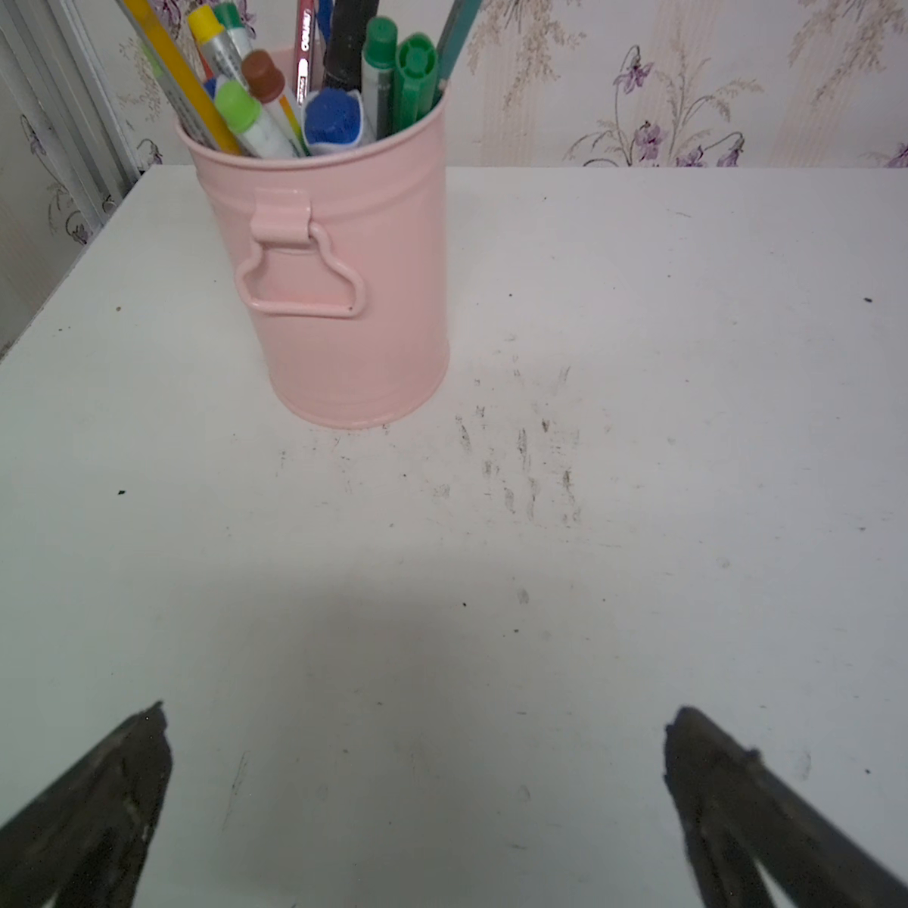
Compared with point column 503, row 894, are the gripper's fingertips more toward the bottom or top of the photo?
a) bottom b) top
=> b
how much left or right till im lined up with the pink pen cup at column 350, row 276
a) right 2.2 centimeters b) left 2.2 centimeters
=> b
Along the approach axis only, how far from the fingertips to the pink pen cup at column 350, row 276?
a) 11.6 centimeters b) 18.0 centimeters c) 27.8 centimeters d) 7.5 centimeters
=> a
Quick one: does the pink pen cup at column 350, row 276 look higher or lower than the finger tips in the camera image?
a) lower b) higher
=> b
